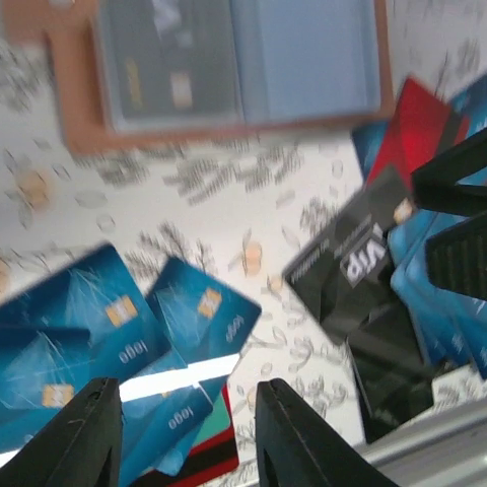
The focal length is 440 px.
Is the dark card near (161, 61) leftward or rightward of the gripper?
From what I can see, left.
Along the viewing direction, how far away is the dark card near (161, 61) (meters)? No need to be exact.
Close to 0.18 metres.
